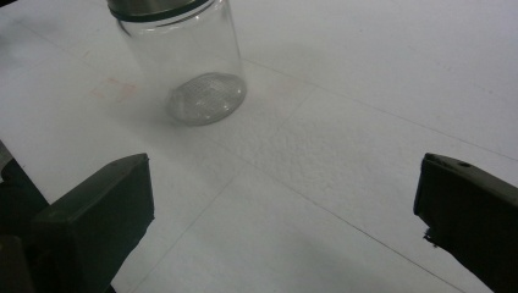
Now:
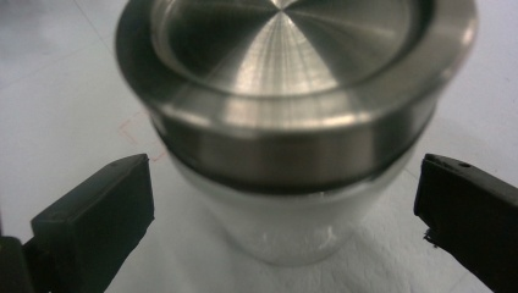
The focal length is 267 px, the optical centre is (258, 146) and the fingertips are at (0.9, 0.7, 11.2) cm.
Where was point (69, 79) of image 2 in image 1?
[44, 77]
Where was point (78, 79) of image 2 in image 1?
[52, 75]
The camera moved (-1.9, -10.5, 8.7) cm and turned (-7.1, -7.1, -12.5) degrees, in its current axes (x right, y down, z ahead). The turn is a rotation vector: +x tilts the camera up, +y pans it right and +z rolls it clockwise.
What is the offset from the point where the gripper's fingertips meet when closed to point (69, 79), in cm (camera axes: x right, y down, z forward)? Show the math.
Same point in image 1: (44, 77)
Lens distortion: small
With the camera's turn undone = (44, 77) rotated by (7.1, 7.1, 12.5) degrees = (107, 7)
Parallax in y = 7 - 79 = -72 px
Pixels from centre = 7 - 146 = -139 px
Depth = (focal length * move down - pixels from centre * move ahead) / parallax = (267 * (-10.5) - (-139) * 8.7) / (-72) = (-2803.5 - (-1209.3)) / (-72) = -1594.2 / (-72) = 22.1 cm
Right of the camera ≈ -15.9 cm
Down from the camera ≈ -5.6 cm
Offset = (right, down, depth) - fingertips = (-15.9, -5.6, 22.1) - (0.9, 0.7, 11.2) = (-16.8, -6.3, 10.9) cm
Between the fingers? no
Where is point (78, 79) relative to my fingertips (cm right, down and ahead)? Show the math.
Same point in image 1: (52, 75)
Lens distortion: small
With the camera's turn undone = (52, 75) rotated by (7.1, 7.1, 12.5) degrees = (114, 7)
Parallax in y = 7 - 79 = -72 px
Pixels from centre = 7 - 146 = -139 px
Depth = (focal length * move down - pixels from centre * move ahead) / parallax = (267 * (-10.5) - (-139) * 8.7) / (-72) = (-2803.5 - (-1209.3)) / (-72) = -1594.2 / (-72) = 22.1 cm
Right of the camera ≈ -15.1 cm
Down from the camera ≈ -5.6 cm
Offset = (right, down, depth) - fingertips = (-15.1, -5.6, 22.1) - (0.9, 0.7, 11.2) = (-16.0, -6.3, 10.9) cm
Between the fingers? no
